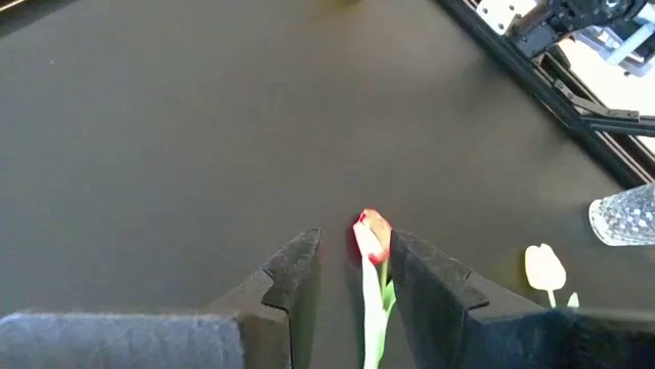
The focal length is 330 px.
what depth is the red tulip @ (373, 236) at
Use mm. 272 mm
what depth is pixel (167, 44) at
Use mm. 277 mm
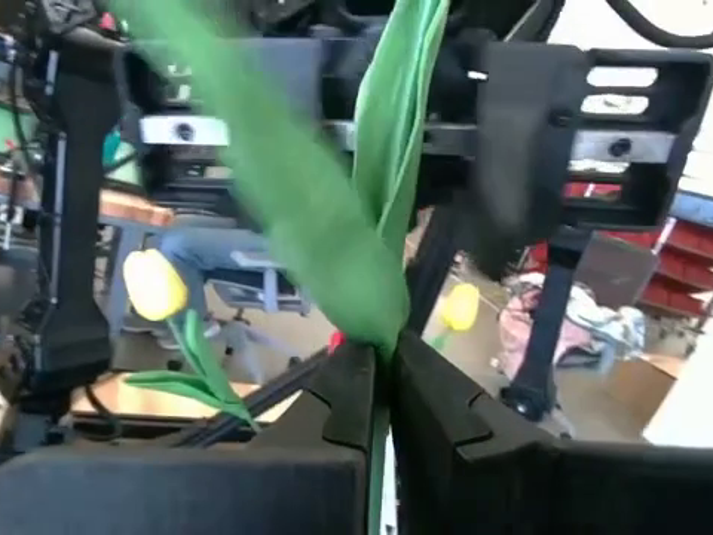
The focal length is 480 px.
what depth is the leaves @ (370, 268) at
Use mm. 97 mm
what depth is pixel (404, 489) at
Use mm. 82 mm
